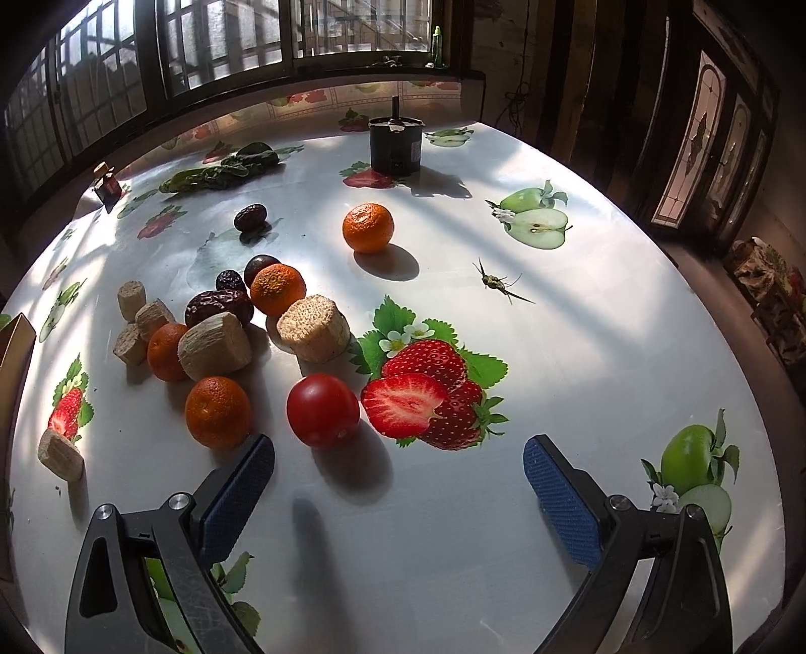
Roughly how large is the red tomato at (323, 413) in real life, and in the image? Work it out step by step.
Real size ≈ 2.9 cm
Endpoints: (308, 375), (336, 444)
Size in the image = sqrt((336 - 308)^2 + (444 - 375)^2) = 74 px
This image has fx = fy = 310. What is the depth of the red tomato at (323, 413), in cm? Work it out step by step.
Depth = focal length * real size / size in the image = 310 * 2.9 / 74 = 12.1 cm
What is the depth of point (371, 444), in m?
0.13
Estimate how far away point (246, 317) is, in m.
0.15
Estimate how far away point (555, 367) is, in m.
0.15
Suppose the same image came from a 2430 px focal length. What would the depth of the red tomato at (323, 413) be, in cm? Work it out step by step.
Depth = focal length * real size / size in the image = 2430 * 2.9 / 74 = 95.2 cm
